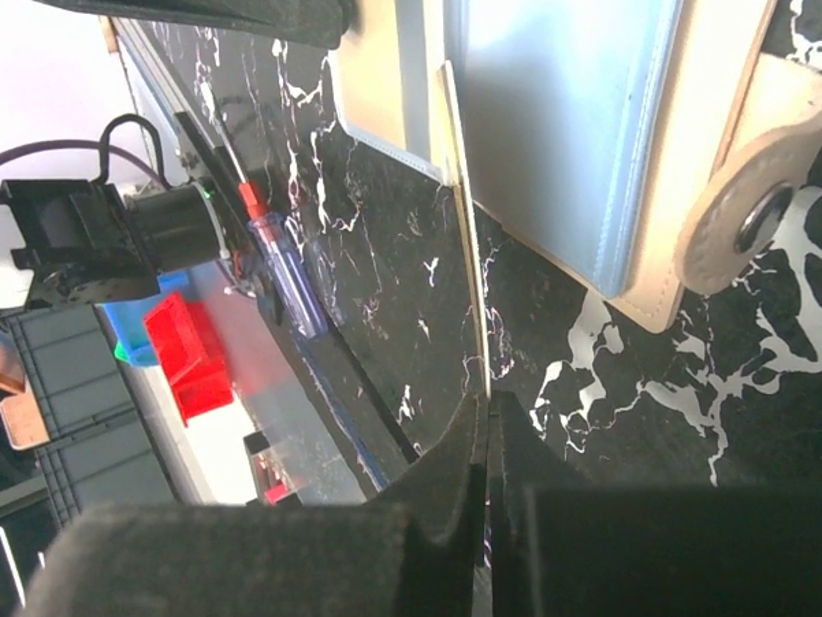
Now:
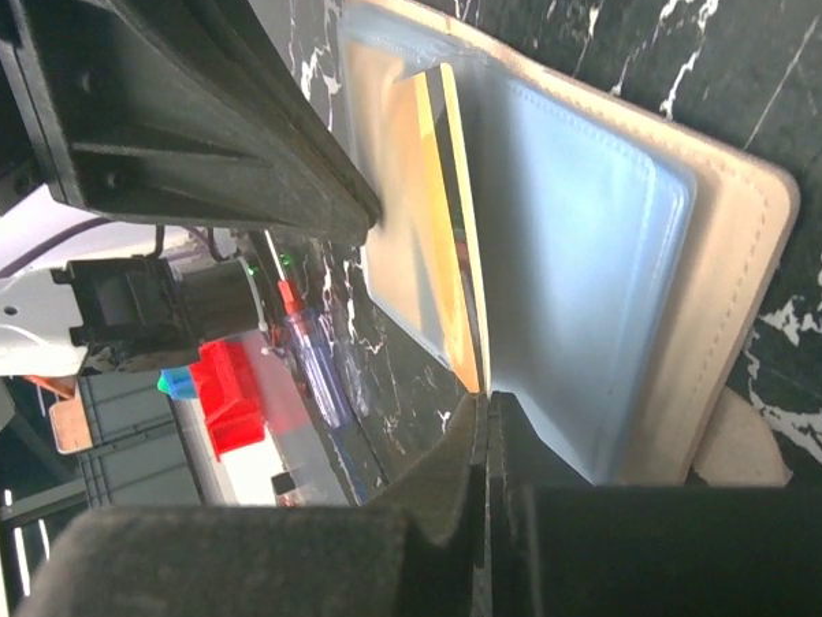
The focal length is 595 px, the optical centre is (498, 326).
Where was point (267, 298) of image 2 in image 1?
[227, 223]
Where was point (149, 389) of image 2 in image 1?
[105, 375]
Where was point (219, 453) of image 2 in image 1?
[185, 420]
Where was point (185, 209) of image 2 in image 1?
[132, 5]
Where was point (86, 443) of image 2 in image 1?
[42, 438]
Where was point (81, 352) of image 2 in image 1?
[26, 276]
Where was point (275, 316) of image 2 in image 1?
[237, 241]
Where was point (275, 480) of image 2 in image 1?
[247, 440]
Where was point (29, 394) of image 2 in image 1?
out of view
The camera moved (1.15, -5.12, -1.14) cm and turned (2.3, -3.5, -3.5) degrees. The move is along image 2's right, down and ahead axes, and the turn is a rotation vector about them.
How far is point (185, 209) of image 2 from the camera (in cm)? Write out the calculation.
Same point in image 1: (132, 5)
Lens distortion: small
Without the rotation = (132, 5) rotated by (-2.3, 3.5, 3.5) degrees = (205, 26)
Disparity in y = 26 − 209 = -183 px
Pixels from centre = 26 − 326 = -300 px
Depth = (focal length × move down − pixels from centre × move ahead) / disparity = (595 × (-5.12) − (-300) × (-1.14)) / (-183) = (-3046.4 − 342) / (-183) = -3388.4 / (-183) = 18.5 cm
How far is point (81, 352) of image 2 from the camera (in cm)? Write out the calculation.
Same point in image 1: (26, 276)
Lens distortion: small
Without the rotation = (26, 276) rotated by (-2.3, 3.5, 3.5) degrees = (87, 275)
Disparity in y = 275 − 352 = -77 px
Pixels from centre = 275 − 326 = -51 px
Depth = (focal length × move down − pixels from centre × move ahead) / disparity = (595 × (-5.12) − (-51) × (-1.14)) / (-77) = (-3046.4 − 58.14) / (-77) = -3104.54 / (-77) = 40.3 cm
